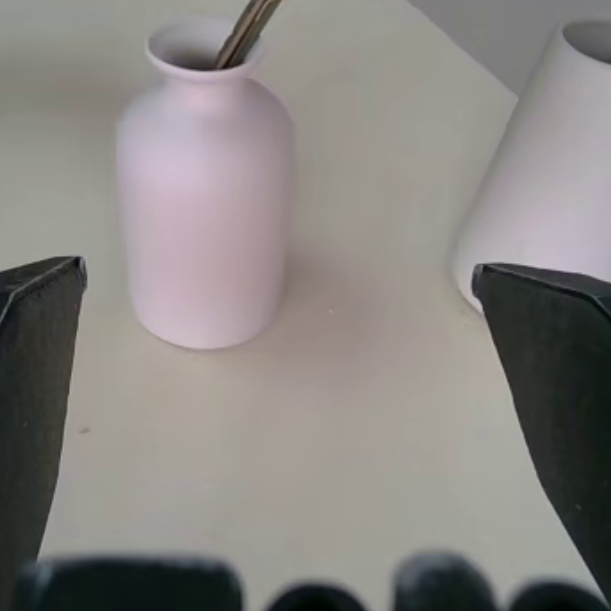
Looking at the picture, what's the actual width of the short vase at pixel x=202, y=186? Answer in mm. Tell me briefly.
Somewhere near 72 mm.
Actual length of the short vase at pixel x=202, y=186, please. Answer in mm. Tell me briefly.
143 mm.
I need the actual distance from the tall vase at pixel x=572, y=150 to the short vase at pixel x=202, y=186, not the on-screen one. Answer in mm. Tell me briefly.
Straight line: 150 mm.
